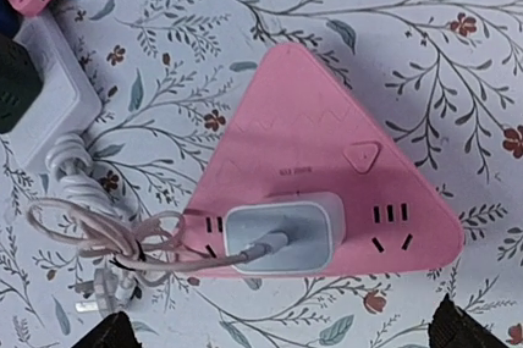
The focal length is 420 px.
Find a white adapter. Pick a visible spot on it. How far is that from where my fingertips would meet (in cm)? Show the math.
Where the fingertips would meet: at (283, 336), depth ~ 9.3 cm
White adapter: at (309, 217), depth ~ 15.0 cm
Ahead = object depth - fingertip depth = 15.0 - 9.3 = 5.7 cm
Right of the fingertips ~ 1.0 cm
Down from the fingertips ~ -1.8 cm
Total distance = sqrt(ahead**2 + right**2 + down**2) = sqrt(5.7**2 + 1.0**2 + (-1.8)**2) = 6.1 cm
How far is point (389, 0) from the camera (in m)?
0.245
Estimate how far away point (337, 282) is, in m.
0.212
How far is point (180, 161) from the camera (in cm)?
25.9
